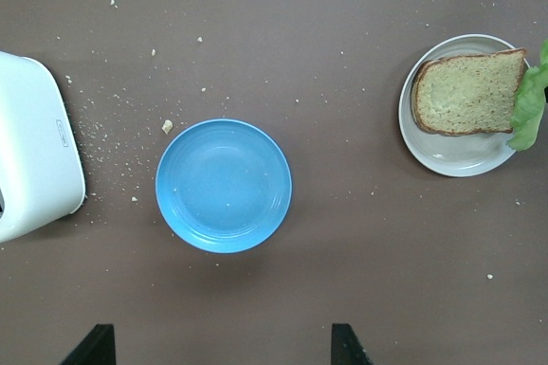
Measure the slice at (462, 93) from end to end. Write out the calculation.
True size ≈ 14.0 cm
Edge pixels: (412, 96), (516, 90)
Apparent size = √((516 - 412)² + (96 - 90)²) = 104 px
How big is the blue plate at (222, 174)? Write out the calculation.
True size ≈ 19.8 cm
Edge pixels: (155, 186), (291, 186)
Apparent size = 291 - 155 = 136 px
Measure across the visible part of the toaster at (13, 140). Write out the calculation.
True size ≈ 22.3 cm
Edge pixels: (13, 55), (13, 238)
Apparent size = 238 - 55 = 183 px
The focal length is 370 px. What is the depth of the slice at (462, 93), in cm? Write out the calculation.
Distance = focal length · true size / apparent size = 370 · 14.0 / 104 = 49.8 cm
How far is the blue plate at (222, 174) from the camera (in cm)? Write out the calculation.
Distance = focal length · true size / apparent size = 370 · 19.8 / 136 = 53.9 cm
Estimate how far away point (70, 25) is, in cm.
51.5
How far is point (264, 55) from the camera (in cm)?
52.6
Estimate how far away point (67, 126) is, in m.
0.521
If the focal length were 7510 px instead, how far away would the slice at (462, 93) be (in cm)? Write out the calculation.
Distance = focal length · true size / apparent size = 7510 · 14.0 / 104 = 1011.0 cm
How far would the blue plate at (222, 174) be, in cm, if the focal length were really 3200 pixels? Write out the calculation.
Distance = focal length · true size / apparent size = 3200 · 19.8 / 136 = 465.9 cm
